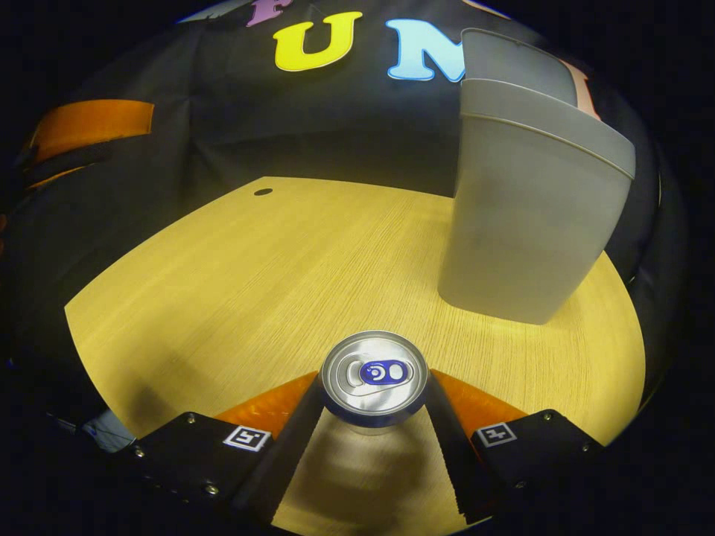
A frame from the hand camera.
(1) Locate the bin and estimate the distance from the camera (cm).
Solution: x=529, y=217, 16 centimeters
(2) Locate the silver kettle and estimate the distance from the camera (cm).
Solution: The camera can't see the silver kettle from here.
